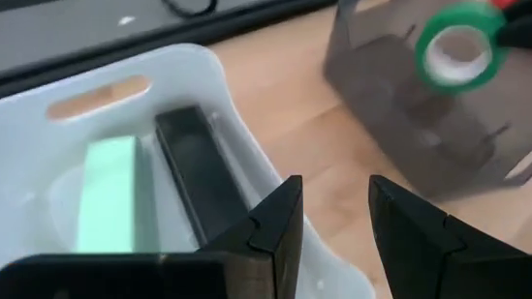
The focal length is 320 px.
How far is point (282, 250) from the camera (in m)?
0.066
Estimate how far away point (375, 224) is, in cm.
9.7
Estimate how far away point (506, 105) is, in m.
0.297
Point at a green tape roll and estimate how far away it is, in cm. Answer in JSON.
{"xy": [474, 17], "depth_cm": 20.7}
